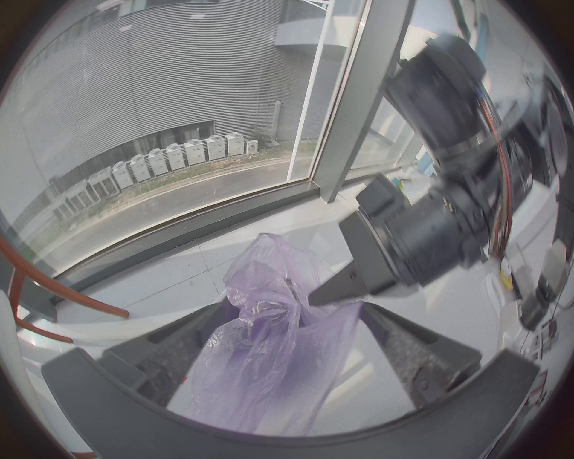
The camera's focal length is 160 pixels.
How far does pixel [201, 122] lie from the point of view of this shot?
13.2 inches.
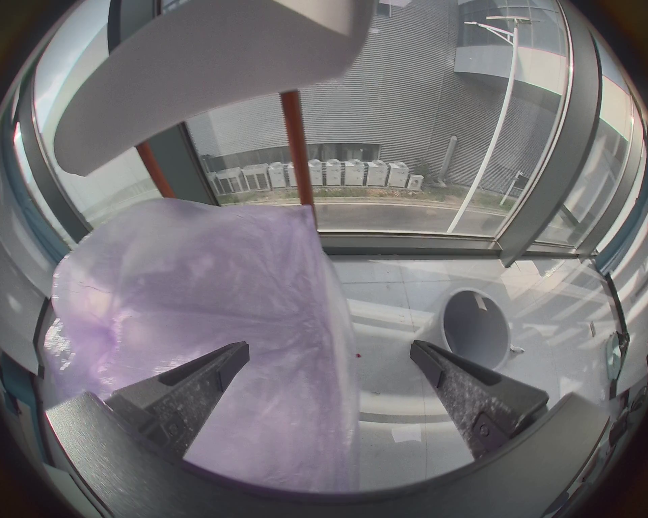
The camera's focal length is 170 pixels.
How far does pixel [338, 128] lie from the point of view of this shot?
17.2 inches.
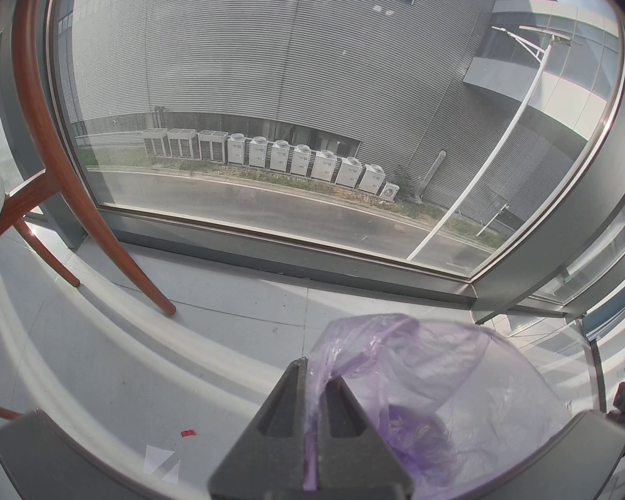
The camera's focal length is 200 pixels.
How far does pixel [351, 279] lie from the point of view of this shot?
21.4 inches.
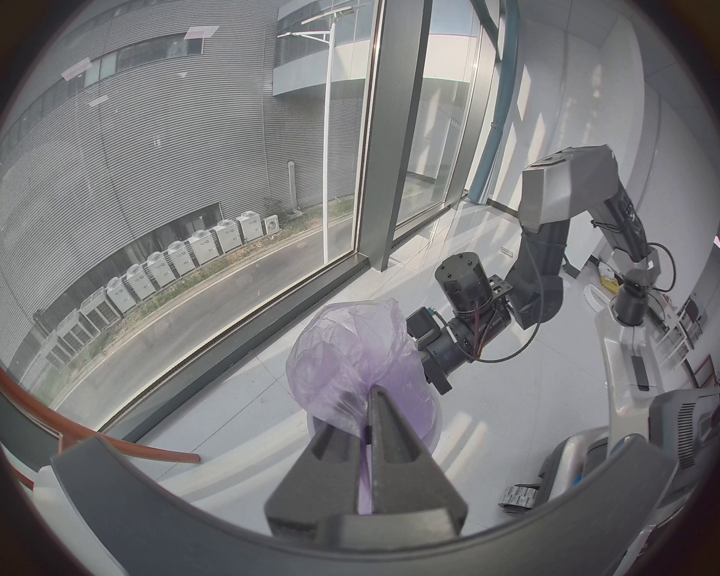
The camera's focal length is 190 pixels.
How far does pixel [268, 409] lie from the point of view of this shot?
17.8 inches.
